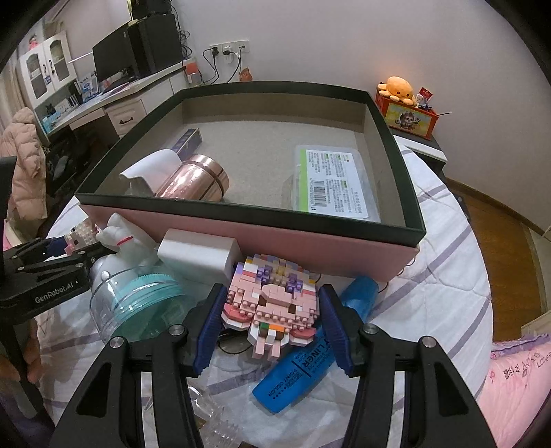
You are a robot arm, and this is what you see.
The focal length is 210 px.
Q: Tell me: point 409,246 or point 287,134, which is nearer the camera?
A: point 409,246
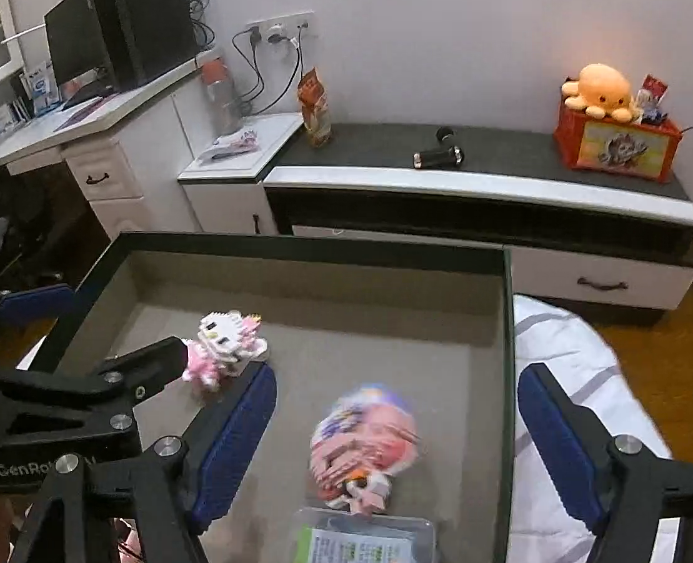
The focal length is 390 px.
Q: Tell me: point 449,95 or point 291,501, which is nearer the camera?
A: point 291,501
